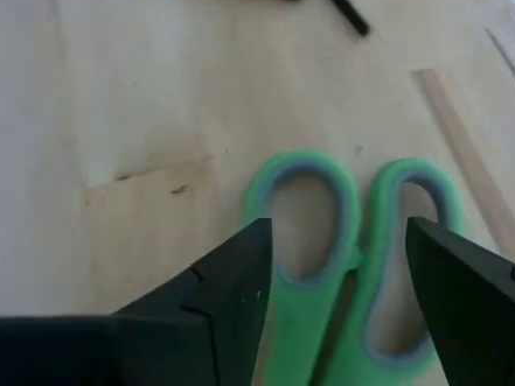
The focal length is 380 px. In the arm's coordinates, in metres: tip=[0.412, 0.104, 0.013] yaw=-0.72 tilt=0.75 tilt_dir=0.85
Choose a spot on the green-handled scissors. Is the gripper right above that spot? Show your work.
Green-handled scissors: at (338, 246)
Going straight down, the gripper lands at: (344, 250)
Error right in the picture ≈ -0.002 m
Error up in the picture ≈ 0.002 m
Picture right, in the arm's axes = (cos(yaw), sin(yaw)) = (cos(-0.72), sin(-0.72)) = (0.752, -0.659)
Picture up, in the arm's axes = (-sin(yaw), cos(yaw)) = (0.659, 0.752)
Move = error right · picture right + error up · picture up = -0.002 · (0.752, -0.659) + 0.002 · (0.659, 0.752) = (0.000, 0.003) m
New position = tip + move = (0.412, 0.104) + (0.000, 0.003) = (0.412, 0.107) m
Length of the move = √(0.000² + 0.003²) = 0.003 m
Lined up (within 0.02 m)? 0.003 < 0.02, so yes
